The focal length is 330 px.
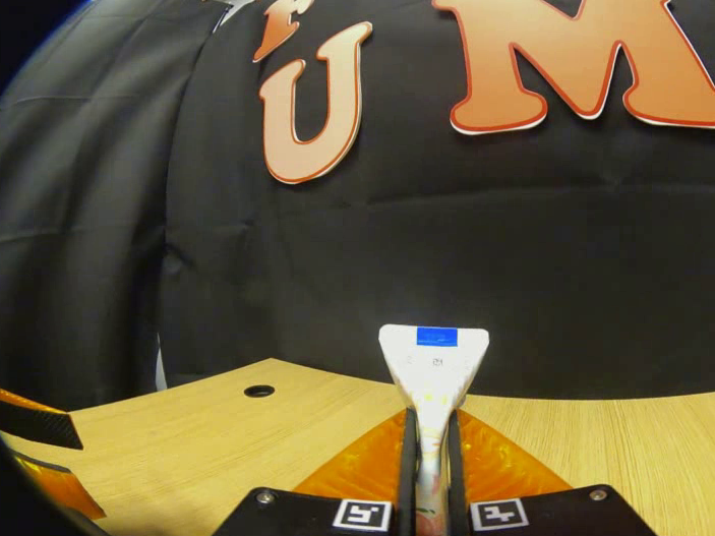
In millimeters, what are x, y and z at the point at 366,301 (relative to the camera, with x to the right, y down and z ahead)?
(13, 57, 491)

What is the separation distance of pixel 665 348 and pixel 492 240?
266mm

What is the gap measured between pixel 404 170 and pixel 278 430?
0.421 metres

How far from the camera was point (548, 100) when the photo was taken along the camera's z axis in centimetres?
26.8

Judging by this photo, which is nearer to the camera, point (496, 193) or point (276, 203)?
point (496, 193)

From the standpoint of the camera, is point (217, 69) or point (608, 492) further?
point (217, 69)

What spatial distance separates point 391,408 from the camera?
421 mm

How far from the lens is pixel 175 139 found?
0.684 metres

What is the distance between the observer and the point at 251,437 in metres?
0.356

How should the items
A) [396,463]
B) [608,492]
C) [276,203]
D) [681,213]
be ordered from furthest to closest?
[276,203] → [681,213] → [396,463] → [608,492]

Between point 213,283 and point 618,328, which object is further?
point 213,283

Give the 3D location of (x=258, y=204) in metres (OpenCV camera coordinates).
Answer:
(-0.197, -0.138, 0.612)

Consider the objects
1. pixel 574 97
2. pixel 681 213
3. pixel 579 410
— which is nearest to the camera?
pixel 681 213

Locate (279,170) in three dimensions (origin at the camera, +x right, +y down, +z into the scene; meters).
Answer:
(-0.149, -0.198, 0.562)

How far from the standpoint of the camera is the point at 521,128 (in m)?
0.297

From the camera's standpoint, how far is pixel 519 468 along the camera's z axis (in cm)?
7.8

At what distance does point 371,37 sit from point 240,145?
0.375m

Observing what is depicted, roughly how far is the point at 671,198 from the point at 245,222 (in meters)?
0.685

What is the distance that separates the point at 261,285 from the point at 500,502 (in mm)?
586

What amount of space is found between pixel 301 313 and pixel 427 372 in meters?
0.476

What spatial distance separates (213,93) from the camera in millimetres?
652

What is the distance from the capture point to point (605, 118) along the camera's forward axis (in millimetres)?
233

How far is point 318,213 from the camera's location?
516 mm
